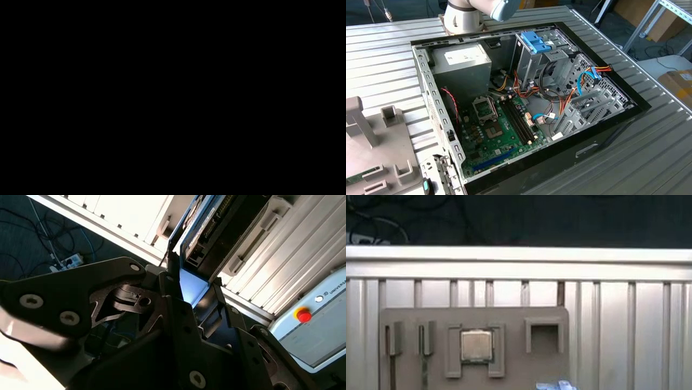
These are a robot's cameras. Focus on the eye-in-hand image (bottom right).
Can you tell how far the square chip @ (477, 347) is from the camera? -> 45.5 centimetres.
Give your best guess for how wide the square chip @ (477, 347) is. -> 3.3 centimetres.
